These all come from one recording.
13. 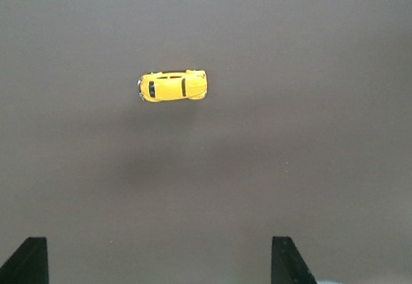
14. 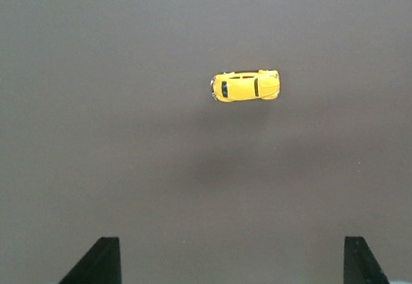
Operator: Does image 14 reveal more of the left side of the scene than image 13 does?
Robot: yes
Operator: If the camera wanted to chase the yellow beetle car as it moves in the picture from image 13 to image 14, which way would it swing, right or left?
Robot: right
